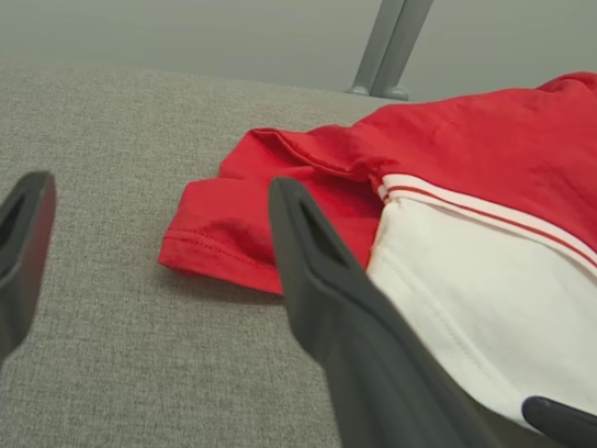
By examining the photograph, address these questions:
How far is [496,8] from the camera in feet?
2.511

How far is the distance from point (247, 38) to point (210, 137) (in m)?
0.392

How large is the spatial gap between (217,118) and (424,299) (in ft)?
0.612

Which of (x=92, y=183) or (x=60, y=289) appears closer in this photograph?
(x=60, y=289)

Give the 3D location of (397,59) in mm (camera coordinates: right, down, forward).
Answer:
(133, -224, 782)

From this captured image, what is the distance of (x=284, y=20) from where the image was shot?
689 millimetres

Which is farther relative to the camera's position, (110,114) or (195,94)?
(195,94)

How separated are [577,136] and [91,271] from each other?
0.256 metres

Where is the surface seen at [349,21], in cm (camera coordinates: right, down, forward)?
(6.6, -26.1, 72.2)

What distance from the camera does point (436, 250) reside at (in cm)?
25.4

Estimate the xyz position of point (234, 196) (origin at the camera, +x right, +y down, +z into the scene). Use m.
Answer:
(-0.029, -0.012, 0.254)

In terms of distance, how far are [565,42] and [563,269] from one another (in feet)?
2.145

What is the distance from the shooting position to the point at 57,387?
189 millimetres

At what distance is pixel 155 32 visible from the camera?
63.5 centimetres

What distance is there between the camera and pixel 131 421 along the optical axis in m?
0.190

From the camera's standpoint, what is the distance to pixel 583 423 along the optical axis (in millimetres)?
212

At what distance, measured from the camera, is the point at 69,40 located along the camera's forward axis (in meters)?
0.599

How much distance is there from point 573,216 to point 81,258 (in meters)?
0.232

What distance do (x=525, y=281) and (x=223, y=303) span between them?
12.5 centimetres

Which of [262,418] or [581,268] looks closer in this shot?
[262,418]

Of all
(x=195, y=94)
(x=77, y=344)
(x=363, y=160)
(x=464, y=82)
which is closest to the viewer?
(x=77, y=344)

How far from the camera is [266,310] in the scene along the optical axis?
0.245 meters

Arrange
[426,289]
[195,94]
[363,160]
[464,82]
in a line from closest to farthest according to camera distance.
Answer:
1. [426,289]
2. [363,160]
3. [195,94]
4. [464,82]
